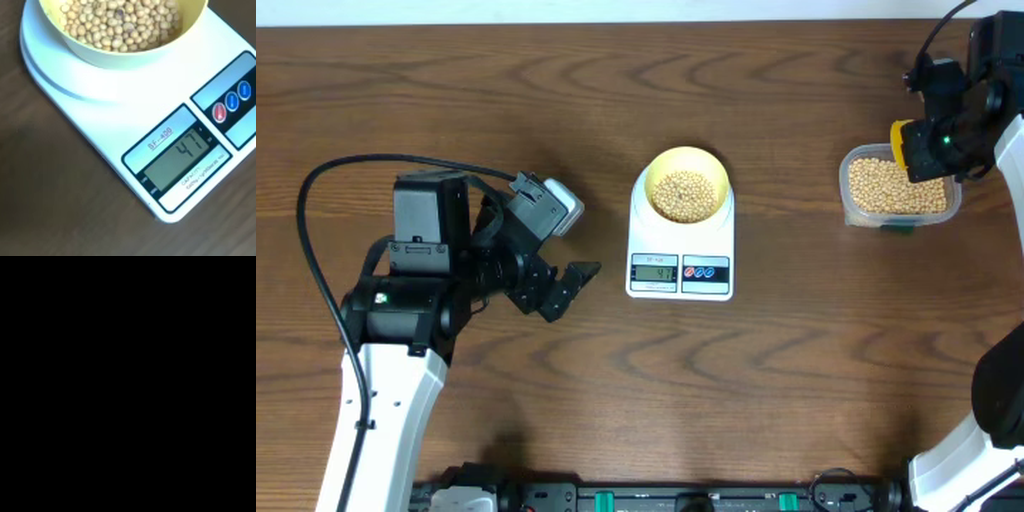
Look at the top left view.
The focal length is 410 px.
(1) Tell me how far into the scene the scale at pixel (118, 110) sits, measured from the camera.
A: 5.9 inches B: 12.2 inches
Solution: B
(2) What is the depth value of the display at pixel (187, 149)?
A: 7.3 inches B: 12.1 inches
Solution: B
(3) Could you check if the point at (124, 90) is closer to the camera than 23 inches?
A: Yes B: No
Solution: A
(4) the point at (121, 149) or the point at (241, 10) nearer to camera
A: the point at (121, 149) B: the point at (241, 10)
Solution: A
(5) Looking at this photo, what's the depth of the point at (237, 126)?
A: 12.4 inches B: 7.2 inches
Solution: A
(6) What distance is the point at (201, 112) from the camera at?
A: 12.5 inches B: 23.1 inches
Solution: A
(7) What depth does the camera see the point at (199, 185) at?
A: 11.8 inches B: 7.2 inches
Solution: A
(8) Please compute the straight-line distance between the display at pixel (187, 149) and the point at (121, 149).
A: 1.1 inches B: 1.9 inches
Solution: B
